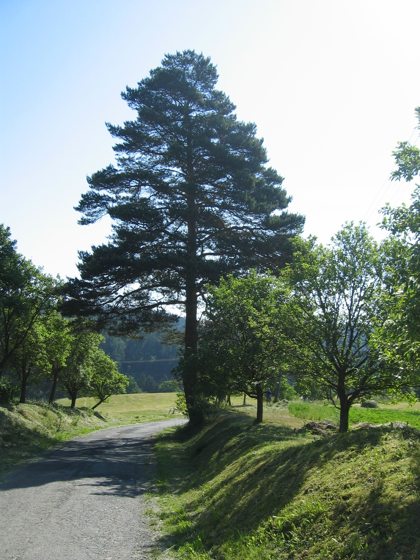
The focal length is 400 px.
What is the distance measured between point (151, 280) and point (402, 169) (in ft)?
58.8

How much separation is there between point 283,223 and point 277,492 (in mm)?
16933

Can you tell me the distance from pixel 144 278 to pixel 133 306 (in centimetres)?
177

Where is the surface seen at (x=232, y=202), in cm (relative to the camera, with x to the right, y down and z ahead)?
(126, -443, 2280)

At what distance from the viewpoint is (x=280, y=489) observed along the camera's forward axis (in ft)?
23.4

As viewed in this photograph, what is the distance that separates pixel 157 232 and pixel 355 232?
14.4 metres

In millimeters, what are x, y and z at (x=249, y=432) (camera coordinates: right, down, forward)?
(1366, 5282, 13828)

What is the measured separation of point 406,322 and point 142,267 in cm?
1629

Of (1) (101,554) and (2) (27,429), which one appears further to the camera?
(2) (27,429)

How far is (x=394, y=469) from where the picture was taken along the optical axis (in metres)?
5.61

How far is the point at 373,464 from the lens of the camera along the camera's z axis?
6.05 metres

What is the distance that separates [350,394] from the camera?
389 inches

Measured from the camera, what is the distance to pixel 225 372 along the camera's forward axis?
17.5 meters

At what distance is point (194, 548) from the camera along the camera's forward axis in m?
6.68

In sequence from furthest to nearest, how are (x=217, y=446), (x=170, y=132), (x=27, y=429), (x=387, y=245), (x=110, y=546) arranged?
(x=170, y=132)
(x=27, y=429)
(x=217, y=446)
(x=387, y=245)
(x=110, y=546)

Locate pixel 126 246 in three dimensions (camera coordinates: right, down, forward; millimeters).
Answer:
(-4454, -1770, 21375)

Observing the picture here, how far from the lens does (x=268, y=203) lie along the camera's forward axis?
23125 mm

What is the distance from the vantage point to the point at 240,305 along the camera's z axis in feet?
54.3

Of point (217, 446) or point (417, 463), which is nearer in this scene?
point (417, 463)

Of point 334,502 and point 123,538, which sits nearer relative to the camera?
point 334,502

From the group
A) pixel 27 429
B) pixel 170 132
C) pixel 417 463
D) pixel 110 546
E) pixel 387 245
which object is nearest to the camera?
pixel 417 463

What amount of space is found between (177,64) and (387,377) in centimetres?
2410

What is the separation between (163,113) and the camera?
2428cm
